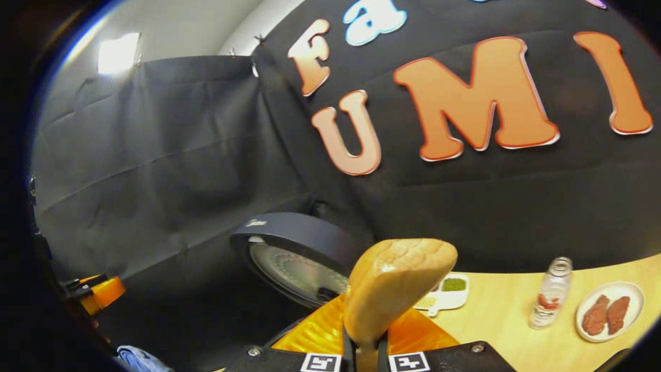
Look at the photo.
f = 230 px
Is point <446, 226> nearer to the point the photo was taken from than point <543, 243>? (Y/N)
Answer:
N
Depth of the wooden spoon at <400, 285> from the viewer (centimetres)? A rough figure will do. Leave out the unit.
Answer:
7
the lid at <296, 264> further than 16 centimetres from cam
(Y/N)
Answer:
Y
Which of these is closer to the viewer: point <330, 250> or point <366, 236>?
Answer:
point <330, 250>
Is the separation between point <541, 261> and the camera under 23 centimetres? (Y/N)
Answer:
N
